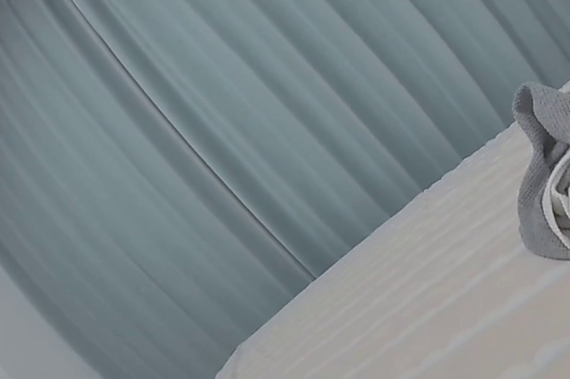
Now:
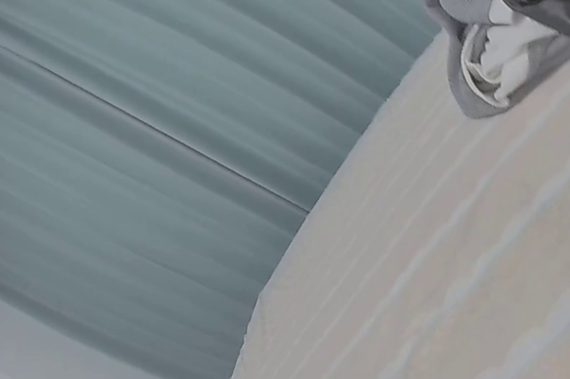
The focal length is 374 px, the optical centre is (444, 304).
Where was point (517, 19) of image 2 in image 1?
out of view
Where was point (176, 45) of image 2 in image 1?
[237, 74]
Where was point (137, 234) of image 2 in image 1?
[139, 242]
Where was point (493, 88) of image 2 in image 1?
out of view
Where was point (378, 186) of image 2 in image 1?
[397, 289]
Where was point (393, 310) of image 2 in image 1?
out of view
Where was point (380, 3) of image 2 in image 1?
[442, 95]
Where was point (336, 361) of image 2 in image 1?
out of view
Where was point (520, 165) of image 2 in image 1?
out of view
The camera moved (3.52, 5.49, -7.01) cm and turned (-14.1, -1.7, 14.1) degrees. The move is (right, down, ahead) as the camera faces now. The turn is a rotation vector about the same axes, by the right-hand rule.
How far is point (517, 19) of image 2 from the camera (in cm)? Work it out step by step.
In image 1: out of view, so can't triangulate
Estimated depth ≈ 24.4 cm
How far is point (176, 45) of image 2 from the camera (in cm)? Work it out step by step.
In image 1: (237, 74)
Lens distortion: too large to triangulate
Estimated depth ≈ 104.5 cm
